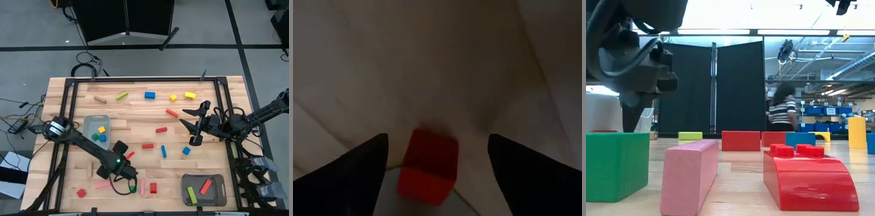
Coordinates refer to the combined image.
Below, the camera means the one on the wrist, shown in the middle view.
> From the tips of the fingers, how far is it to the small red block at (429, 165), in cm?
1.3
